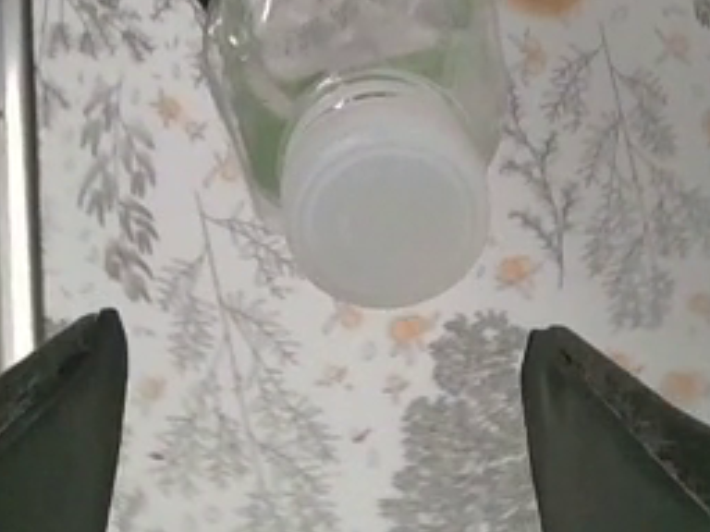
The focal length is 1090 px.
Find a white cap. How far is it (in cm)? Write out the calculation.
Location: (381, 170)
Edge pixels: (384, 90), (384, 306)
Size in the image = 306 − 90 = 216 px
Actual size ≈ 3.5 cm
Distance from the camera = focal length × actual size / size in the image = 1090 × 3.5 / 216 = 17.7 cm
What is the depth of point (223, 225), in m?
0.51
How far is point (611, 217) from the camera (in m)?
0.53
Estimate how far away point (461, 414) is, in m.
0.50
